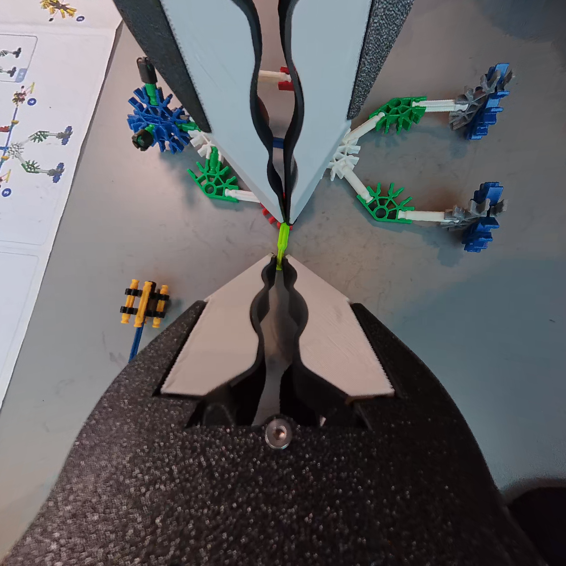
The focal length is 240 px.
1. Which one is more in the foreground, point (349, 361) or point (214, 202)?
Point (349, 361).
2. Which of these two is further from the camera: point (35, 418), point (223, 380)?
Point (35, 418).
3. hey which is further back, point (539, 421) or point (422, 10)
Point (422, 10).
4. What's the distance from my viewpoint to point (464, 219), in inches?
5 inches.
